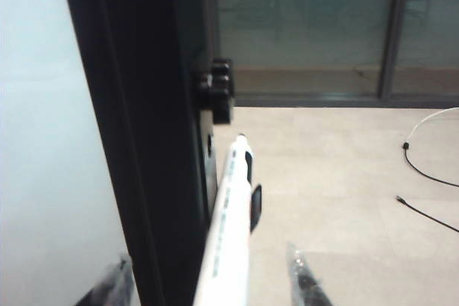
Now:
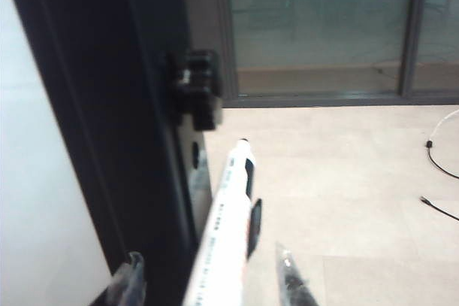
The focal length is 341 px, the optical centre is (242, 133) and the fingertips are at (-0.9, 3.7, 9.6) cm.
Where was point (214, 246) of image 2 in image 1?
[225, 221]
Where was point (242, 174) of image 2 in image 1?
[243, 163]
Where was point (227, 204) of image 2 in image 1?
[232, 188]
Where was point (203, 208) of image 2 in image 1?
[211, 191]
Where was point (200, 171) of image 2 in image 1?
[209, 160]
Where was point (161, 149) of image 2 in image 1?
[188, 138]
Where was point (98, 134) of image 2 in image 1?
[136, 124]
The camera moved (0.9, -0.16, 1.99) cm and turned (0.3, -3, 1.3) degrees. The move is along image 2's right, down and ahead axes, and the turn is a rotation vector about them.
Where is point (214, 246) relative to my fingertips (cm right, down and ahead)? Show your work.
Match in image 1: (225, 221)
Lens distortion: small
Corrected for the turn = (225, 221) rotated by (-0.3, 3, -1.3) degrees = (245, 223)
Shift in x = 245 - 214 = 31 px
Pixels from centre = 245 - 242 = 3 px
Depth = (focal length * move right - pixels from centre * move ahead) / shift = (341 * 0.9 - 3 * 1.99) / 31 = (306.9 - 5.97) / 31 = 300.93 / 31 = 9.7 cm
Right of the camera = (x - centre x) * depth / focal length = (214 - 242) * 9.7 / 341 = -0.8 cm
Down from the camera = (y - centre y) * depth / focal length = (246 - 133) * 9.7 / 341 = 3.2 cm
From the fingertips = (right, down, depth) - fingertips = (-0.8, 3.2, 9.7) - (-0.9, 3.7, 9.6) = (0.1, -0.5, 0.1) cm
Between the fingers? yes
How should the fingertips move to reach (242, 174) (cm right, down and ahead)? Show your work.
Match in image 1: (243, 163)
Lens distortion: small
Corrected for the turn = (243, 163) rotated by (-0.3, 3, -1.3) degrees = (262, 165)
Shift in x = 262 - 242 = 20 px
Pixels from centre = 262 - 242 = 20 px
Depth = (focal length * move right - pixels from centre * move ahead) / shift = (341 * 0.9 - 20 * 1.99) / 20 = (306.9 - 39.8) / 20 = 267.1 / 20 = 13.4 cm
Right of the camera = (x - centre x) * depth / focal length = (242 - 242) * 13.4 / 341 = 0.0 cm
Down from the camera = (y - centre y) * depth / focal length = (174 - 133) * 13.4 / 341 = 1.6 cm
From the fingertips = (right, down, depth) - fingertips = (0.0, 1.6, 13.4) - (-0.9, 3.7, 9.6) = (0.9, -2.1, 3.8) cm
Between the fingers? no
